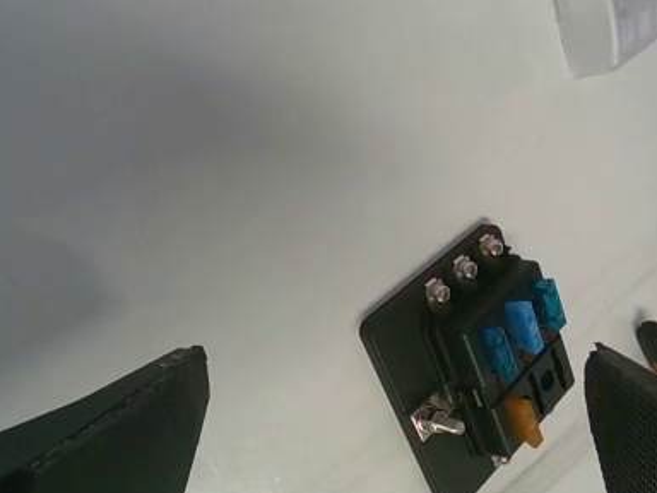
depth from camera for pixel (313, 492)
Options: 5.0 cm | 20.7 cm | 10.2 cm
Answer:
20.7 cm
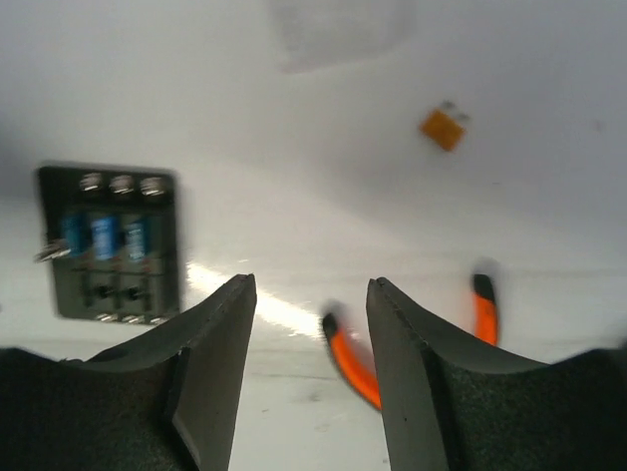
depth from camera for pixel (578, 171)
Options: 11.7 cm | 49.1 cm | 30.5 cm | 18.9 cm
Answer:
18.9 cm
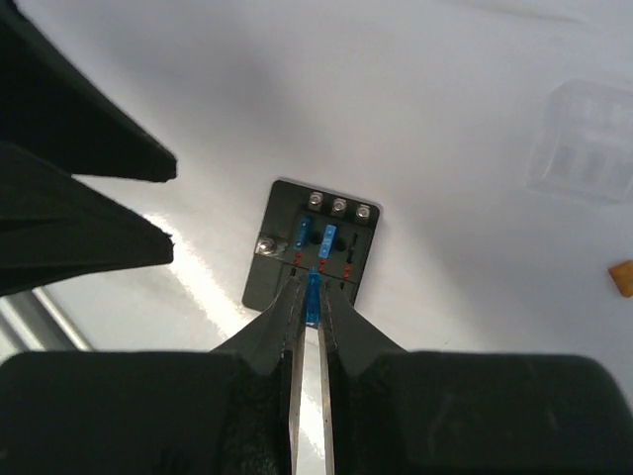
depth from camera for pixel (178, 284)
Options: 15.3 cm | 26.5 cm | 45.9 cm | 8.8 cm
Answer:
26.5 cm
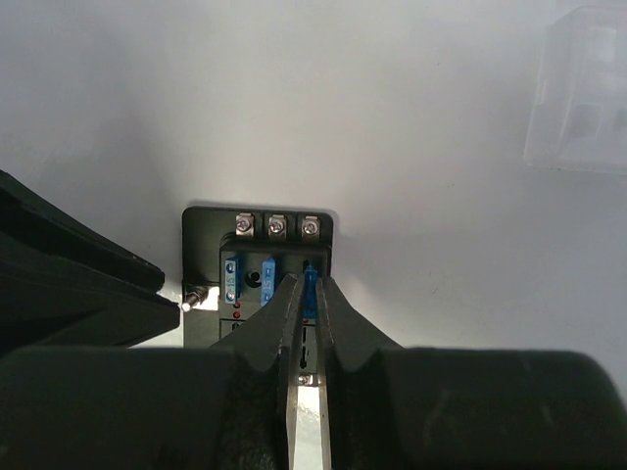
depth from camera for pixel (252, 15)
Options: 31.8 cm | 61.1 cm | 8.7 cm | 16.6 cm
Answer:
16.6 cm
